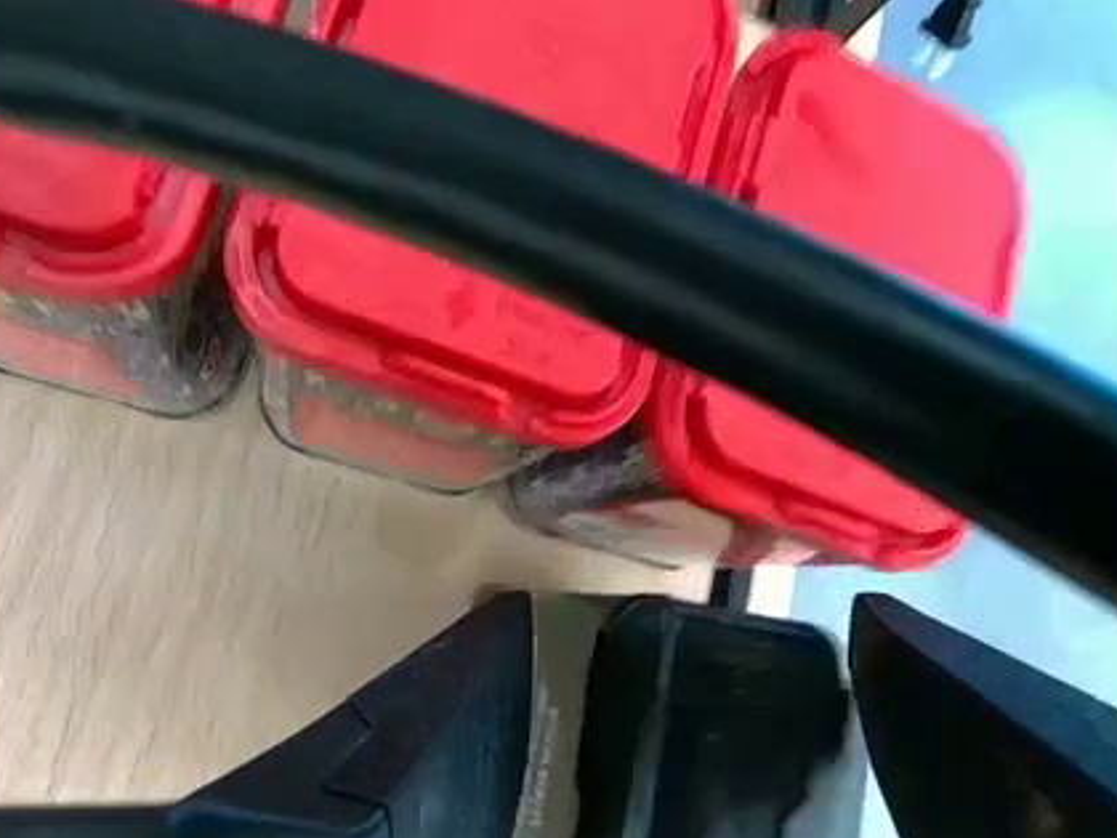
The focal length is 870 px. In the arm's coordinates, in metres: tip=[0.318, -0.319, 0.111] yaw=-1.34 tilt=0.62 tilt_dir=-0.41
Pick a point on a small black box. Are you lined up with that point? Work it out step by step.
Small black box: pixel (682, 770)
Where the gripper would land, going straight down: (700, 629)
Offset right in the picture ≈ -0.009 m
Offset up in the picture ≈ -0.014 m
Picture right, in the arm's axes = (cos(yaw), sin(yaw)) = (cos(-1.34), sin(-1.34)) = (0.229, -0.973)
Picture up, in the arm's axes = (-sin(yaw), cos(yaw)) = (0.973, 0.229)
Move = offset right × picture right + offset up × picture up = -0.009 × (0.229, -0.973) + (-0.014) × (0.973, 0.229) = (-0.016, 0.006) m
Goal = tip + move = (0.318, -0.319) + (-0.016, 0.006) = (0.302, -0.313) m
Length of the move = √((-0.016)² + 0.006²) = 0.017 m
Lined up (within 0.02 m)? 0.017 < 0.02, so yes
